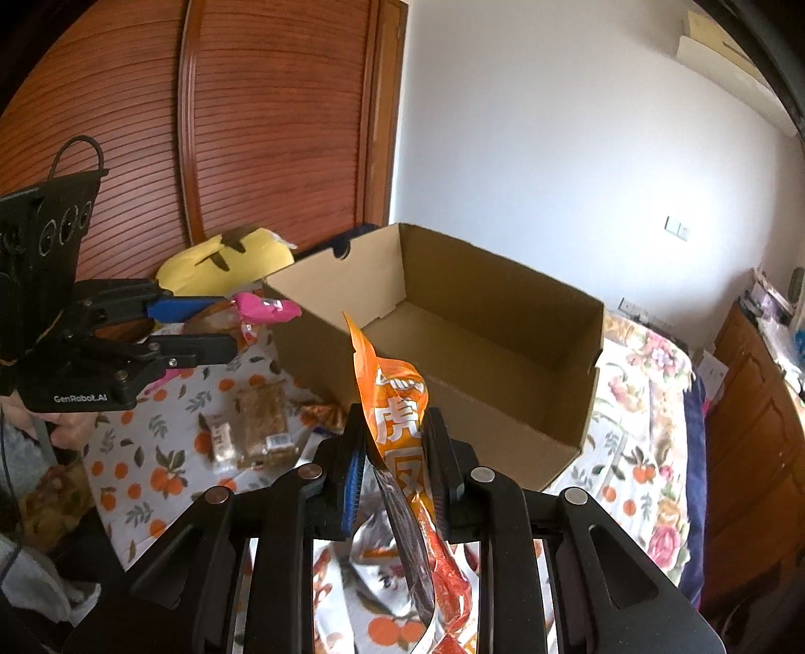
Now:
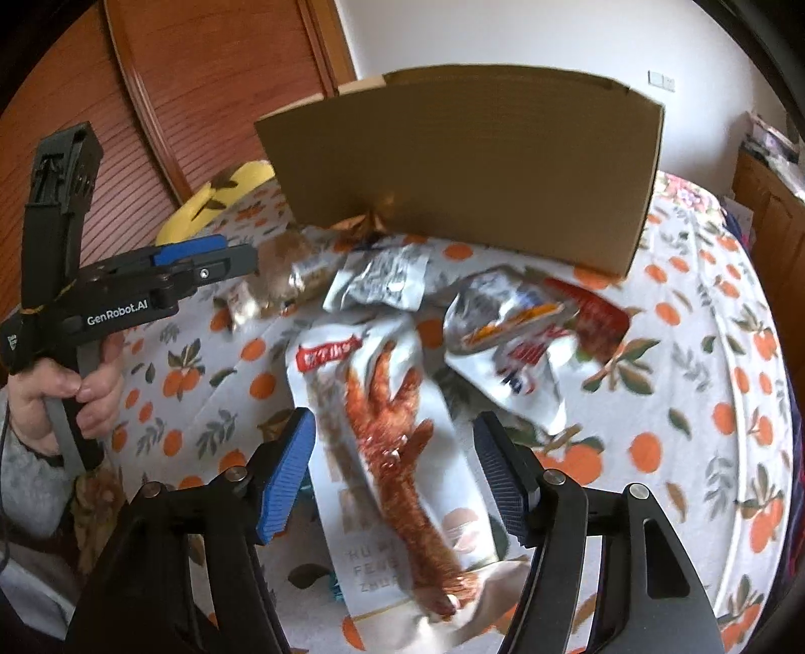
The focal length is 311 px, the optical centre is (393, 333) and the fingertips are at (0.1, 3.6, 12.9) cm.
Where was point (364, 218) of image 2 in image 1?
[330, 409]
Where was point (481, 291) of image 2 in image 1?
[387, 519]
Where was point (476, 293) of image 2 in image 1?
[382, 516]
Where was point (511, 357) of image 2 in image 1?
[389, 568]
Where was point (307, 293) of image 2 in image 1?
[273, 460]
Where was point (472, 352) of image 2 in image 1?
[366, 563]
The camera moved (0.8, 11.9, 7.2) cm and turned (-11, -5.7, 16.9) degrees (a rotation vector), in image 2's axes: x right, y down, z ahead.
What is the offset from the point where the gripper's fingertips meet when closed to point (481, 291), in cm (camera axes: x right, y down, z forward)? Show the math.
In image 1: (387, 519)
Lens distortion: too large to triangulate
Estimated depth ≈ 15.7 cm
Right of the camera ≈ 4.6 cm
Down from the camera ≈ -2.2 cm
Offset = (right, down, depth) - fingertips = (4.6, -2.2, 15.7) - (0.1, 3.6, 12.9) = (4.5, -5.8, 2.8) cm
Between the fingers? no
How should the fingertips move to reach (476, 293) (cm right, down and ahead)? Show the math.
In image 1: (382, 516)
Lens distortion: too large to triangulate
Estimated depth ≈ 15.8 cm
Right of the camera = (x - centre x) · depth / focal length = (476 - 393) · 15.8 / 311 = 4.2 cm
Down from the camera = (y - centre y) · depth / focal length = (293 - 333) · 15.8 / 311 = -2.0 cm
Offset = (right, down, depth) - fingertips = (4.2, -2.0, 15.8) - (0.1, 3.6, 12.9) = (4.1, -5.6, 2.9) cm
Between the fingers? no
